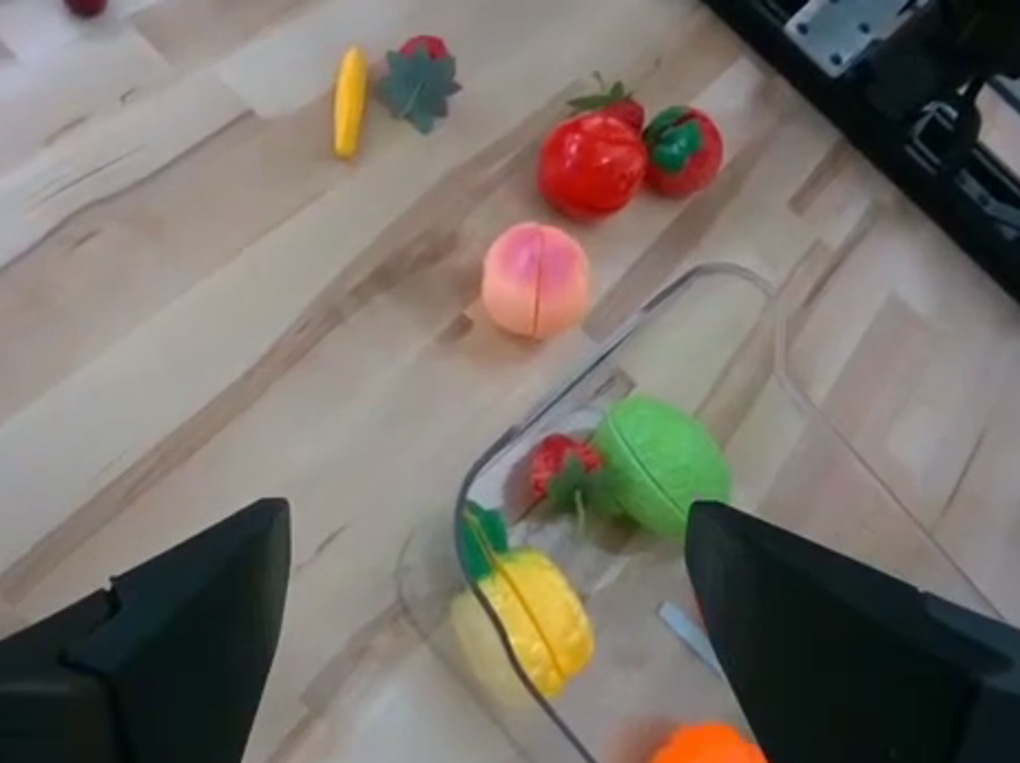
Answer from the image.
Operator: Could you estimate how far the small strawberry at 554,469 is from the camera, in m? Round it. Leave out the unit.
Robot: 0.31
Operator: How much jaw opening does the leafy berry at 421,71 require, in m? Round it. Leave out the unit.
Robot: 0.04
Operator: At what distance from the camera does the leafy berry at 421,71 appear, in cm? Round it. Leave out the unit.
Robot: 36
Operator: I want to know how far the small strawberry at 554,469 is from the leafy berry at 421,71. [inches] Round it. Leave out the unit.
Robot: 8
